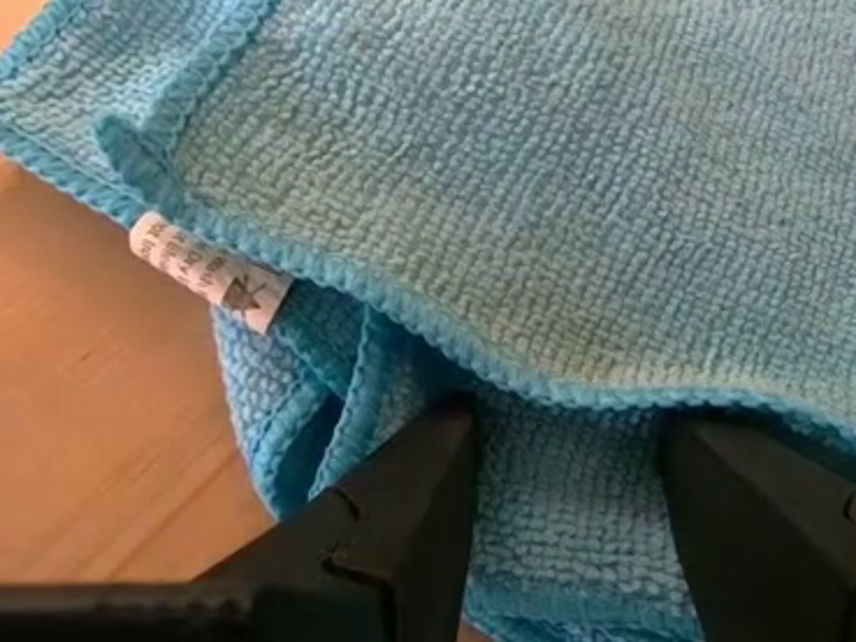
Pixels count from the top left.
What about the blue towel seen at [666, 142], within 0.065 m of the jaw tips?
yep
What movement along the gripper's own three axes takes its tips to the small white tag seen at [233, 281]? I need it in meters. Roughly is fine.
left: 0.05 / up: 0.02 / forward: 0.01
